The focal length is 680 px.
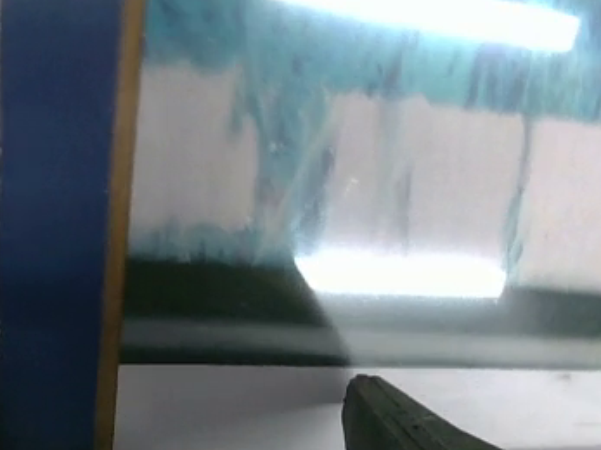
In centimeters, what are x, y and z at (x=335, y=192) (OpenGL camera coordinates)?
(0.7, 0.7, -14.9)

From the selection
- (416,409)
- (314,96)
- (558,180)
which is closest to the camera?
(416,409)

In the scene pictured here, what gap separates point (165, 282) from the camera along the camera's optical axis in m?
0.141

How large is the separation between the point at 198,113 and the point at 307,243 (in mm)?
37

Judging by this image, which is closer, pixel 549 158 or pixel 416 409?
pixel 416 409

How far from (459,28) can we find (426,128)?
20mm

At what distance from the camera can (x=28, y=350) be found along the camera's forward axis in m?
0.133

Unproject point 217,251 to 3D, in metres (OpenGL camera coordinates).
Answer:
(-0.018, -0.006, -0.144)

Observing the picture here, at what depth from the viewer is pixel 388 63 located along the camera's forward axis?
145mm

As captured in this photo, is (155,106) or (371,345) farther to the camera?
(371,345)

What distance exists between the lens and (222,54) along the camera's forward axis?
0.135m

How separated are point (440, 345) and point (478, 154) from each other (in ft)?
0.149

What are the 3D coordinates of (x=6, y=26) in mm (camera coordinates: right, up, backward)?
(-53, 36, -120)

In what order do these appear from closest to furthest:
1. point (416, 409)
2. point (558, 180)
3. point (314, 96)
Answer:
point (416, 409)
point (314, 96)
point (558, 180)

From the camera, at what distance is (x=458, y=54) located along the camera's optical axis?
14.9cm

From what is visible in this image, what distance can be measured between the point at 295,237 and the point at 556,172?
62 millimetres

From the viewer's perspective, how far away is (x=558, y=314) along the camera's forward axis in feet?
0.571

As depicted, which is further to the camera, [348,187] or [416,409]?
[348,187]

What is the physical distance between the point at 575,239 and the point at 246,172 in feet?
0.269

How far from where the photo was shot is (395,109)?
0.486 feet

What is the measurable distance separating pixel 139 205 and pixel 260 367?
0.155 feet

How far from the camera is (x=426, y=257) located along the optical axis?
0.159 m

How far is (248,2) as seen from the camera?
0.438 ft
